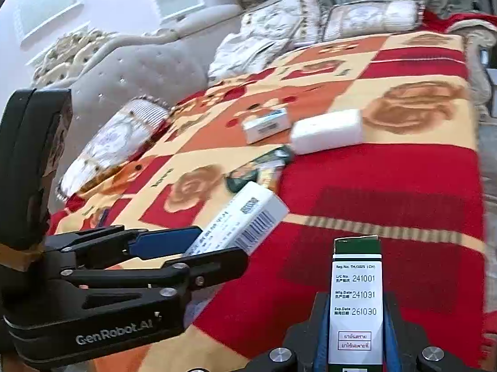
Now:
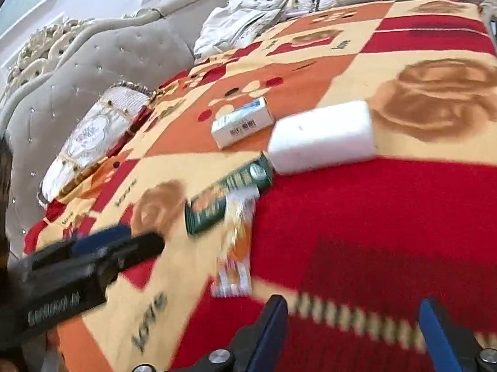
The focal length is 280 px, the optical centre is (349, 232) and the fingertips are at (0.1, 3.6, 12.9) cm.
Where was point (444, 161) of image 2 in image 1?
[408, 144]
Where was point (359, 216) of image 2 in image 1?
[350, 174]
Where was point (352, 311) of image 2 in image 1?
[344, 222]
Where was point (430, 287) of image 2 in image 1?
[395, 207]
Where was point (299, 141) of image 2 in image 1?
[313, 132]
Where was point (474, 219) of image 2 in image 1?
[426, 173]
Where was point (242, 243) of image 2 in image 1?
[273, 190]
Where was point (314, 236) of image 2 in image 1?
[321, 185]
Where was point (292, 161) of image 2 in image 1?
[307, 145]
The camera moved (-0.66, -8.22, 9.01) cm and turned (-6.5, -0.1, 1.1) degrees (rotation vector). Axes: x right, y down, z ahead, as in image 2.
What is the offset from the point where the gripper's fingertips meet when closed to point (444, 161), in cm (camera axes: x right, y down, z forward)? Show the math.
Match in image 1: (408, 144)
Lens distortion: small
Without the rotation = (408, 144) rotated by (6.5, 0.1, -1.1) degrees = (409, 106)
Disparity in y = 106 - 161 = -55 px
Pixels from centre = 106 - 232 = -126 px
Depth = (focal length × move down - pixels from centre × move ahead) / disparity = (280 × (-8.22) - (-126) × 9.01) / (-55) = (-2301.6 - (-1135.26)) / (-55) = -1166.34 / (-55) = 21.2 cm
Right of the camera ≈ 7.6 cm
Down from the camera ≈ -5.7 cm
Offset = (right, down, depth) - fingertips = (7.6, -5.7, 21.2) - (0.1, 3.6, 12.9) = (7.5, -9.3, 8.3) cm
Between the fingers? no
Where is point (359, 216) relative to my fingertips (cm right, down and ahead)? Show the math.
Match in image 1: (350, 174)
Lens distortion: small
Without the rotation = (350, 174) rotated by (6.5, 0.1, -1.1) degrees = (349, 140)
Disparity in y = 140 - 216 = -76 px
Pixels from centre = 140 - 232 = -92 px
Depth = (focal length × move down - pixels from centre × move ahead) / disparity = (280 × (-8.22) - (-92) × 9.01) / (-76) = (-2301.6 - (-828.92)) / (-76) = -1472.68 / (-76) = 19.4 cm
Right of the camera = (x - centre x) × depth / focal length = (359 - 349) × 19.4 / 280 = 0.7 cm
Down from the camera = (y - centre y) × depth / focal length = (216 - 232) × 19.4 / 280 = -1.1 cm
Offset = (right, down, depth) - fingertips = (0.7, -1.1, 19.4) - (0.1, 3.6, 12.9) = (0.6, -4.7, 6.5) cm
Between the fingers? no
